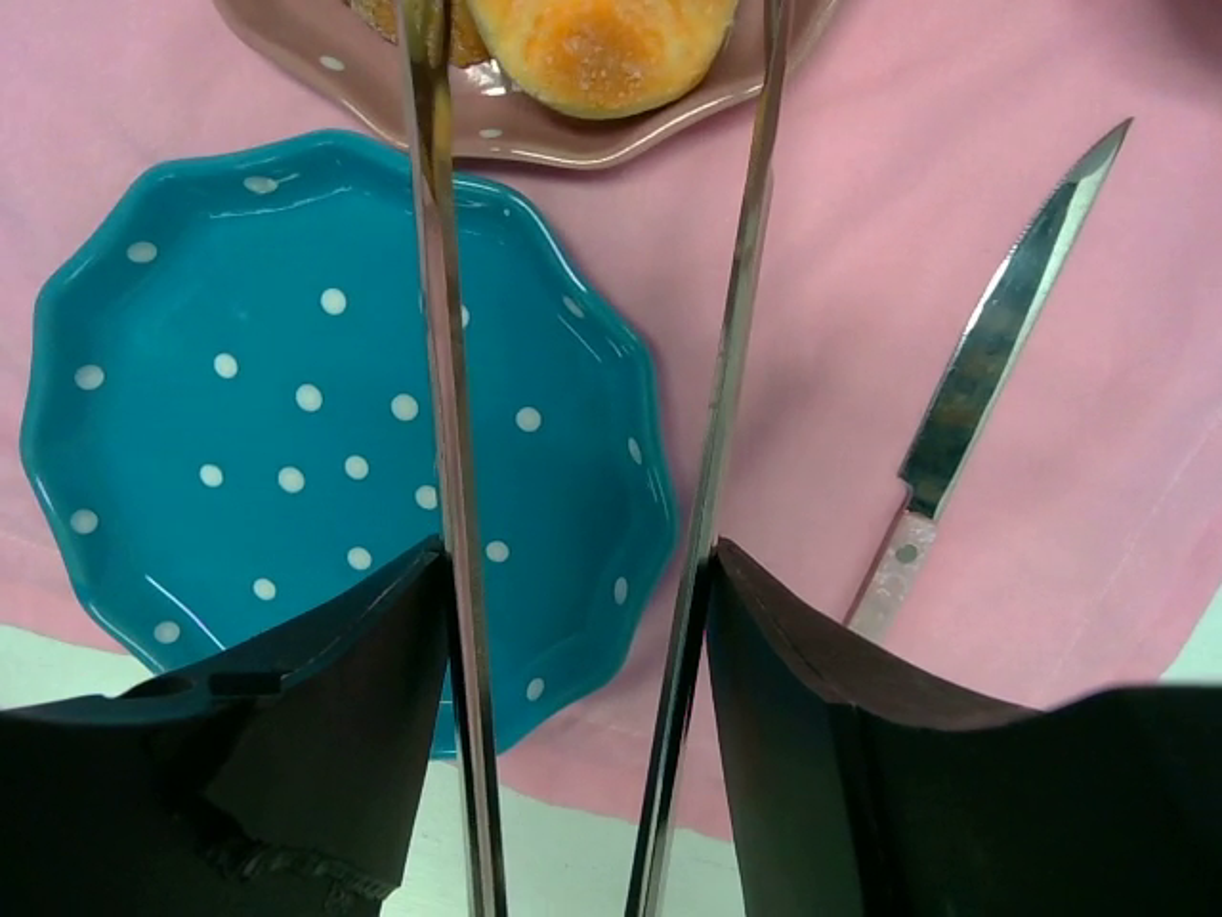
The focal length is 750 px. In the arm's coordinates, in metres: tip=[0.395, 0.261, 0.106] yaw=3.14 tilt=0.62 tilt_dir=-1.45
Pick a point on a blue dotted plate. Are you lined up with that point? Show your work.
Blue dotted plate: pixel (191, 478)
Going straight down, the gripper lands at: (612, 459)
Gap right in the image ≈ -0.135 m
Gap up in the image ≈ -0.011 m
Image right, in the arm's axes = (cos(yaw), sin(yaw)) = (cos(3.14), sin(3.14)) = (-1.000, 0.002)
Image up, in the arm's axes = (-sin(yaw), cos(yaw)) = (-0.002, -1.000)
Move = gap right × image right + gap up × image up = -0.135 × (-1.000, 0.002) + (-0.011) × (-0.002, -1.000) = (0.135, 0.011) m
Goal = tip + move = (0.395, 0.261) + (0.135, 0.011) = (0.530, 0.272) m
Distance to move = √(0.135² + 0.011²) = 0.135 m
Lined up (within 0.02 m)? 0.135 ≥ 0.02, so no
